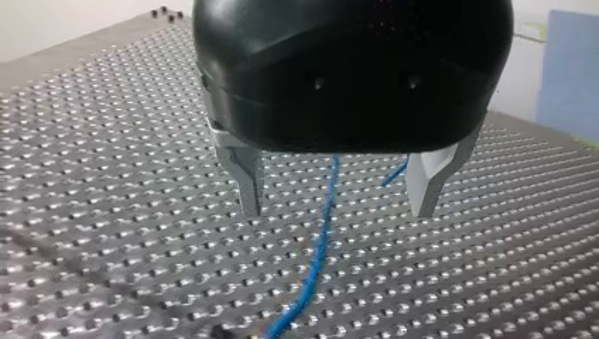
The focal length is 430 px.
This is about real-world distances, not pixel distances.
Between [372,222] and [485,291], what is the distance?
0.353 ft

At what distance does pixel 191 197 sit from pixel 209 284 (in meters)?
0.097

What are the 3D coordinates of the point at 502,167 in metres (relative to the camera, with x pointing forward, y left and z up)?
(0.527, -0.243, 0.014)

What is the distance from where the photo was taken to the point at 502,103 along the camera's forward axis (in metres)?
1.021

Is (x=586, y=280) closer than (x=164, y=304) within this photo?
No

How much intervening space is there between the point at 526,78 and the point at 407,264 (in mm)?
831

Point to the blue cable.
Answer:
(321,239)

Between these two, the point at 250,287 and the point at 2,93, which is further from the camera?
the point at 2,93

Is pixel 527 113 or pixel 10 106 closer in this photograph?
pixel 10 106

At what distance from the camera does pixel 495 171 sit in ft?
1.689

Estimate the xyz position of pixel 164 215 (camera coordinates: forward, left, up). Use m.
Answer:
(0.347, 0.112, -0.029)

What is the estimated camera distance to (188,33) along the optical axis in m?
0.679

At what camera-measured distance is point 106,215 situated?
1.098ft

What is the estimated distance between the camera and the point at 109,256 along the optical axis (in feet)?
0.996

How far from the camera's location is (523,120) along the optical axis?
664 millimetres

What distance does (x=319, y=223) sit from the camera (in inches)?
14.87

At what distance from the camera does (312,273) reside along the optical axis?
1.075 ft

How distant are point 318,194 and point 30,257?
0.235 metres
